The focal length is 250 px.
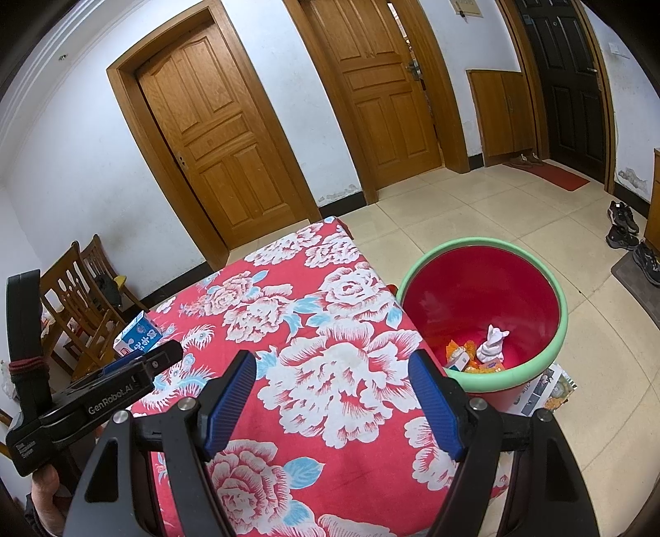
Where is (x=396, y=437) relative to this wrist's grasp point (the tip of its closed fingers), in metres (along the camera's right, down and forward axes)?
(0.053, 0.088, 0.050)

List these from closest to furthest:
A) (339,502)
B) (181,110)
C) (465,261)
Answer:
(339,502)
(465,261)
(181,110)

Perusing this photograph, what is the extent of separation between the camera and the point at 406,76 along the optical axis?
4.839 ft

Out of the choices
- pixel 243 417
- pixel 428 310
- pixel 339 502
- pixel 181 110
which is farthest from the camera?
pixel 181 110

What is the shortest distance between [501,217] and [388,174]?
3.522 feet

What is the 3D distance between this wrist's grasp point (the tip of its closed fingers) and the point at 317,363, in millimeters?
151

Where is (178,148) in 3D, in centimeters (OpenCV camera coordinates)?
(-122.1, -111.3, 153.2)

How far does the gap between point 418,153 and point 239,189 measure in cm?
155.4

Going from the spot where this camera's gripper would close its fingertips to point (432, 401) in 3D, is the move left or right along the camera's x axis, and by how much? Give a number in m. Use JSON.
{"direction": "right", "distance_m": 0.038}

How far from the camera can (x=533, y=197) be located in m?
1.22

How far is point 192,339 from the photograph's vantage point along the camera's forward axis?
0.40 m

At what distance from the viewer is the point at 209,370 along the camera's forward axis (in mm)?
323

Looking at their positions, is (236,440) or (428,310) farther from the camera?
(428,310)

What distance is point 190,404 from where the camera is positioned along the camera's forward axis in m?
0.07

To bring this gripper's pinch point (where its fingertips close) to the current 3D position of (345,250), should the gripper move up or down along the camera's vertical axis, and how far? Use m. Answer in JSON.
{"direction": "up", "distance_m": 0.099}

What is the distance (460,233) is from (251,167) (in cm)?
155.3

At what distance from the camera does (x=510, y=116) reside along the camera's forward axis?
1.43 m

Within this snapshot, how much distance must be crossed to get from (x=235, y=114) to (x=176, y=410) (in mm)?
2023

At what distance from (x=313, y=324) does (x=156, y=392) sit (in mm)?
299

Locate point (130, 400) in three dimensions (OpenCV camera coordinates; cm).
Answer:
(-11.5, 6.5, 10.0)

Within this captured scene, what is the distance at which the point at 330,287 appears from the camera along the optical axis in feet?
1.19

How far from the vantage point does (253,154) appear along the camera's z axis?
5.496 ft

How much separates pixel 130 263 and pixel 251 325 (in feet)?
7.10

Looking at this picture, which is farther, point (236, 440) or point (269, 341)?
point (269, 341)

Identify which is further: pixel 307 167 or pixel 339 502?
pixel 307 167

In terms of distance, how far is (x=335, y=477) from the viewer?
17.0cm

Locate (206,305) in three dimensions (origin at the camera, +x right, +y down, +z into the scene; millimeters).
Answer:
(-250, 37, 466)
